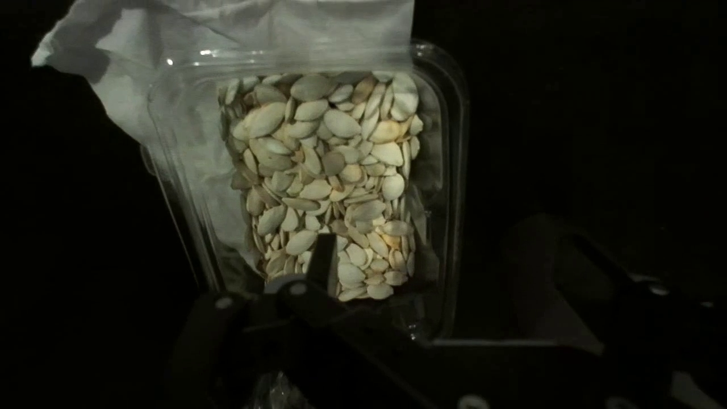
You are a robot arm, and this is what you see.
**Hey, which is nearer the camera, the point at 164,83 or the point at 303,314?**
the point at 303,314

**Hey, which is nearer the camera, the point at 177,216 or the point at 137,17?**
the point at 137,17

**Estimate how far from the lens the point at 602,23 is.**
~8.8 inches

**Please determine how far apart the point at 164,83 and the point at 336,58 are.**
~3.7 inches

